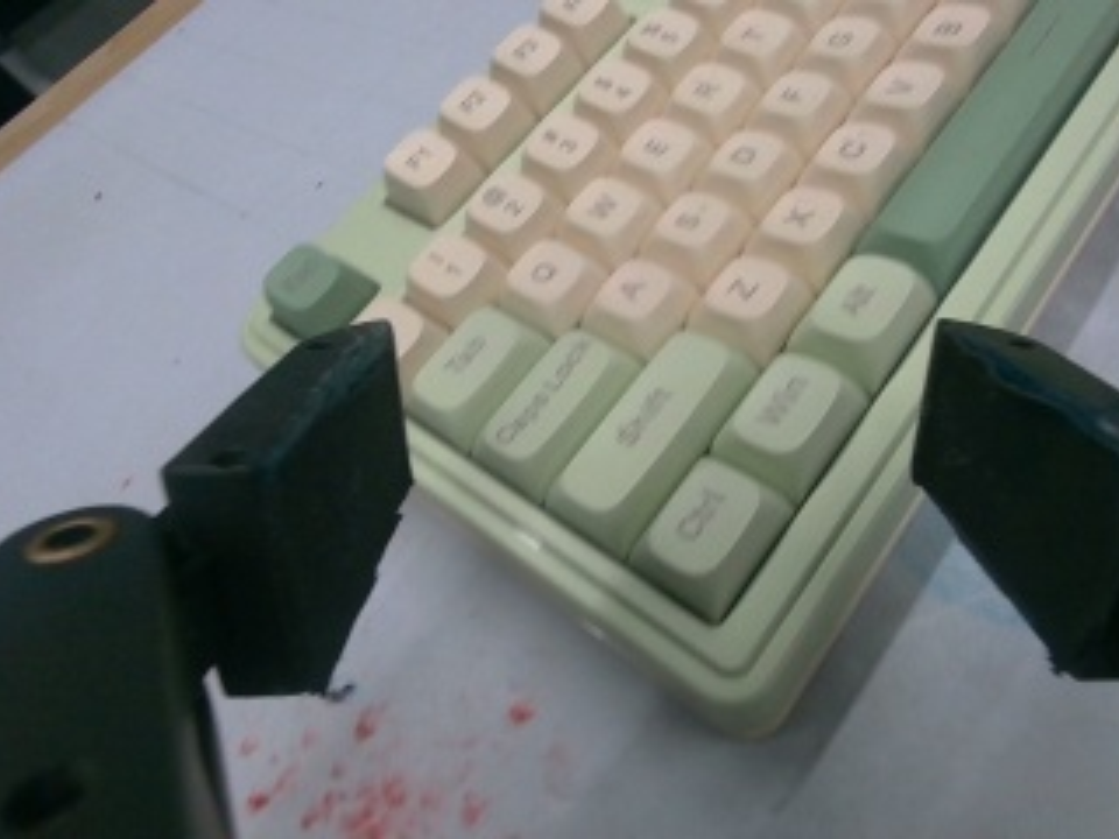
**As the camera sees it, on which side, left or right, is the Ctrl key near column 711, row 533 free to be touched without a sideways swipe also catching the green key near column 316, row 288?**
right

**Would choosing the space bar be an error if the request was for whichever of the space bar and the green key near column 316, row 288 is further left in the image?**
yes

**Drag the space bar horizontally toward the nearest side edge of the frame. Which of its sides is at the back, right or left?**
left

